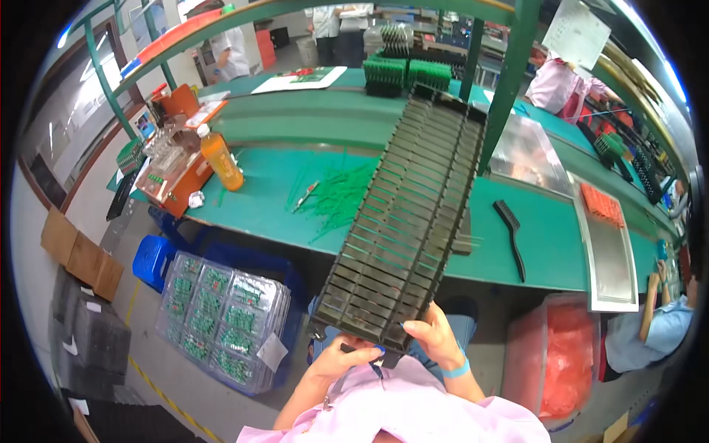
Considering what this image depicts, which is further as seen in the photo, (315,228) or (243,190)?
(243,190)

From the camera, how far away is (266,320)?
0.632 m

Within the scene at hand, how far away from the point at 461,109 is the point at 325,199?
36.9cm

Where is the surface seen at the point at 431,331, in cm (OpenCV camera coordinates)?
(9.3, 13.8, 25.2)

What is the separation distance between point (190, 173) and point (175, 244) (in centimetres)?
79.8

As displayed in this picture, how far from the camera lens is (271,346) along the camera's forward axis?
2.023 ft

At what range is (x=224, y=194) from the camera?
585mm

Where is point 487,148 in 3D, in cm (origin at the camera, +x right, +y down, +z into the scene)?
(32.8, -18.8, 48.8)

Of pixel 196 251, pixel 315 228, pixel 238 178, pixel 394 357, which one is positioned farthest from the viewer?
pixel 196 251

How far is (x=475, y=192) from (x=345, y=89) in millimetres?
719

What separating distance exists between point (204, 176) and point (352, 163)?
0.479m

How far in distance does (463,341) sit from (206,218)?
84.0cm

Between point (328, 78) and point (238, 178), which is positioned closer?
point (238, 178)

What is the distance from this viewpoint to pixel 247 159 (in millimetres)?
647

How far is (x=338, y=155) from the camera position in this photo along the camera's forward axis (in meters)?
0.636

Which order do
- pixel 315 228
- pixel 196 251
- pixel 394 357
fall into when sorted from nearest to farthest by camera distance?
pixel 394 357, pixel 315 228, pixel 196 251

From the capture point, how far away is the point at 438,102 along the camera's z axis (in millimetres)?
350

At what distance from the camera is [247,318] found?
0.637 m

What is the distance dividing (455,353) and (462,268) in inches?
8.31

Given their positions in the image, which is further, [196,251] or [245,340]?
[196,251]

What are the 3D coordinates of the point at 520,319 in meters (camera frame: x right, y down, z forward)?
(0.767, 0.457, 0.794)

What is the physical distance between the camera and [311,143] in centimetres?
67.4

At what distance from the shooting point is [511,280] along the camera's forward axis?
0.420 meters
